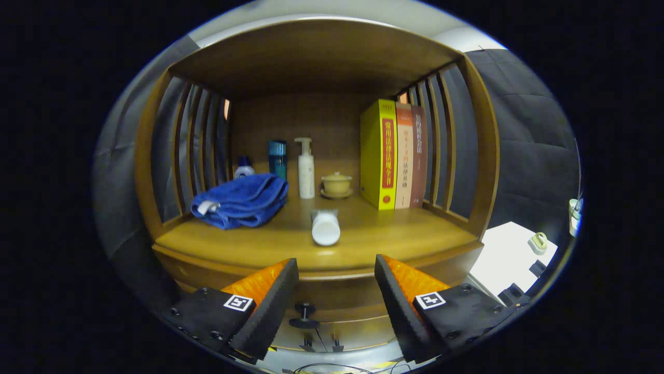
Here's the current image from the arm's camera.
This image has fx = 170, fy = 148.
Estimate depth: the blue cap seen at (244, 168). Reply in plain English. Answer: The distance from the camera to the blue cap seen at (244, 168) is 0.428 m.
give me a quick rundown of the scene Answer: Two orange and black gripper jaws are reaching toward a wooden shelf with slatted sides. On it are a crumpled blue cloth, a few bottles, a small lidded pot, a white cylindrical item near the front edge and some thick upright books. Dark fabric hangs on both sides of the shelf.
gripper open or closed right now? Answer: Open, jaws well apart.
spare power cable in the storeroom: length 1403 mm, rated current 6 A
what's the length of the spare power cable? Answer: The spare power cable is 1403 mm long.
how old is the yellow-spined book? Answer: Can't tell the book's age from a photo.
